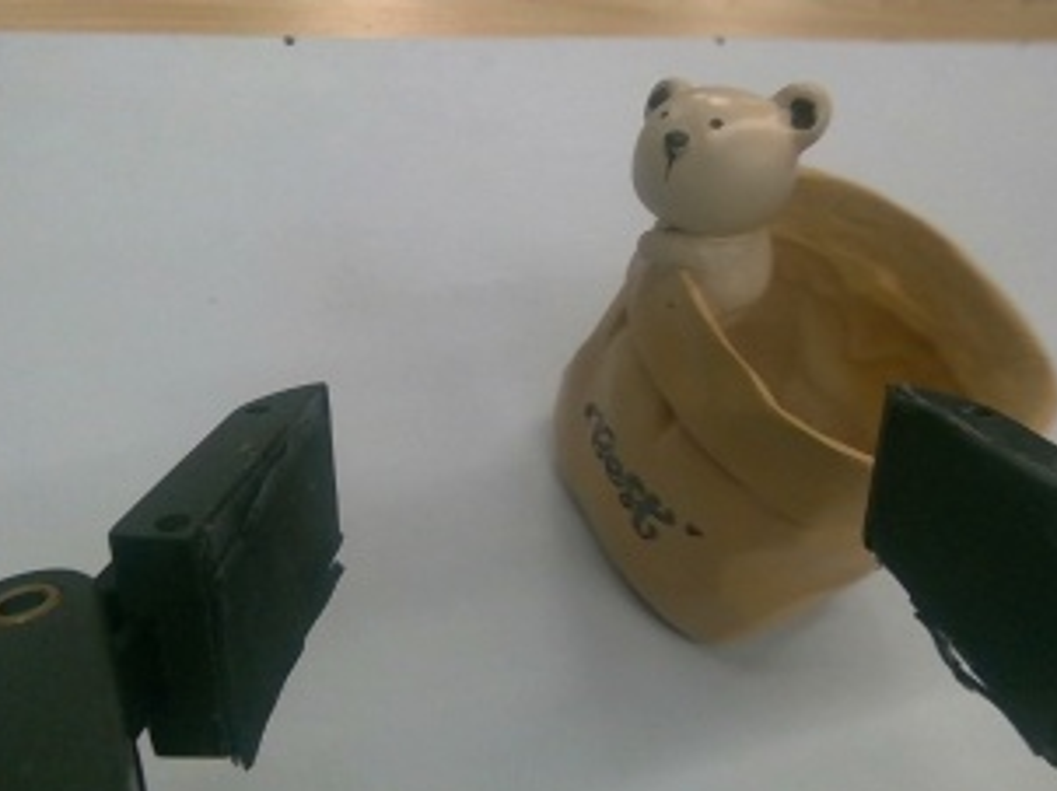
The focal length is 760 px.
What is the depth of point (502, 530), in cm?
18.5
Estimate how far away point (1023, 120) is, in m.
0.368
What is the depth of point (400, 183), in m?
0.260
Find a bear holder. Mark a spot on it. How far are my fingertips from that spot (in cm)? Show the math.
Where the fingertips would meet: at (590, 470), depth ≈ 11.4 cm
Bear holder: at (764, 439), depth ≈ 12.3 cm
Forward = object depth - fingertip depth = 12.3 - 11.4 = 0.9 cm
Right of the fingertips ≈ 2.9 cm
Down from the fingertips ≈ -0.4 cm
Straight-line distance = √(forward² + right² + down²) = √(0.9² + 2.9² + (-0.4)²) = 3.1 cm
